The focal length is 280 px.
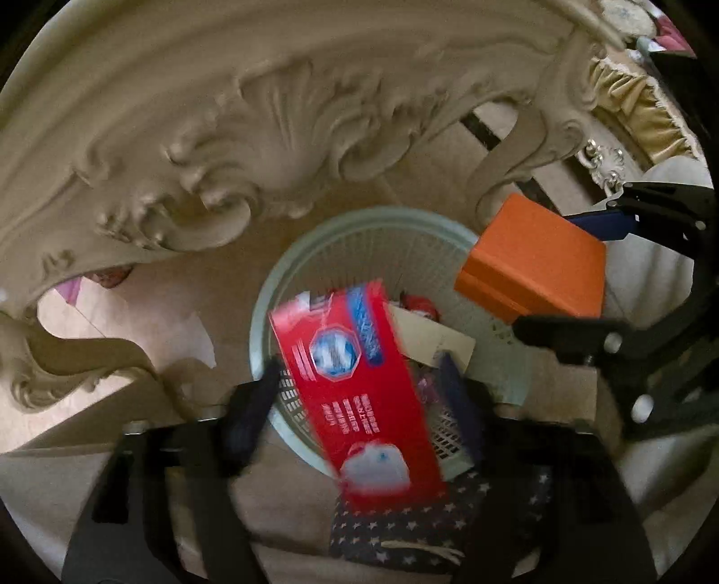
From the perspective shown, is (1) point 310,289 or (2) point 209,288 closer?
(1) point 310,289

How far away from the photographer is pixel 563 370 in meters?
0.387

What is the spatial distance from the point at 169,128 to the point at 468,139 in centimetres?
67.1

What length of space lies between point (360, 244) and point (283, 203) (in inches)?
4.45

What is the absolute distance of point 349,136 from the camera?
5.69 inches

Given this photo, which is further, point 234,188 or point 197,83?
point 234,188

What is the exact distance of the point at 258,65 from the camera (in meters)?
0.075

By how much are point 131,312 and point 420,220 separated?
55.9 centimetres

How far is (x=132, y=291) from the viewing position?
1.421ft

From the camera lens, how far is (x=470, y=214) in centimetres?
47.6

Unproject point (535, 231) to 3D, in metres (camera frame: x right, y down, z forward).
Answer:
(0.081, -0.028, 0.107)

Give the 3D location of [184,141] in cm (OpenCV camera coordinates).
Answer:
(-8.0, -6.8, 9.3)

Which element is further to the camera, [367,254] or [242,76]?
[367,254]

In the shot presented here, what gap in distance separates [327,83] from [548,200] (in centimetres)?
69.5

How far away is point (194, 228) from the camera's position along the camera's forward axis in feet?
0.480

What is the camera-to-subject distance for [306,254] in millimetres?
228

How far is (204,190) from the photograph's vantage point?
126 mm
